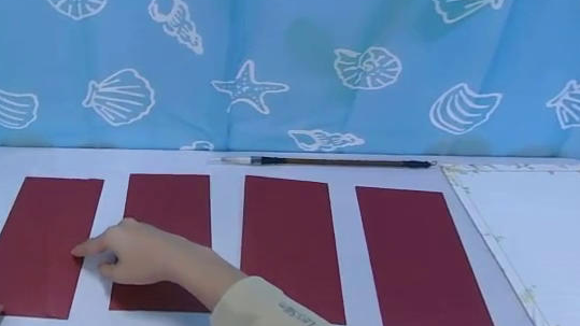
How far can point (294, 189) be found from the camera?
0.732m

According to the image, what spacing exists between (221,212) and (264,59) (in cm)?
21.9

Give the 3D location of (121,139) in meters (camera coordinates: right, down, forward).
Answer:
(-0.235, -0.034, 0.730)

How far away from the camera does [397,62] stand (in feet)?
2.250

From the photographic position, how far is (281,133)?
762mm

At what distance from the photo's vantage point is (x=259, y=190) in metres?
0.720

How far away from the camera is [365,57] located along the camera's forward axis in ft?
2.222

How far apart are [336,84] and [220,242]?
266 mm

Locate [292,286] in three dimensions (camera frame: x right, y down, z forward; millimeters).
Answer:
(0, 147, 615)

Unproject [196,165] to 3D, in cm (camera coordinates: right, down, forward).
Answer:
(-12.8, 0.5, 74.0)

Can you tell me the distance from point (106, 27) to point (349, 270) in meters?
0.419

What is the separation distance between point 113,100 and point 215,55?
158mm

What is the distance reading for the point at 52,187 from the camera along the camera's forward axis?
670 millimetres

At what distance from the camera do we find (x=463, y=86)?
0.735 m

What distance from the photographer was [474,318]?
62.1 cm

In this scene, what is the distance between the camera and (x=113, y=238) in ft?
1.747
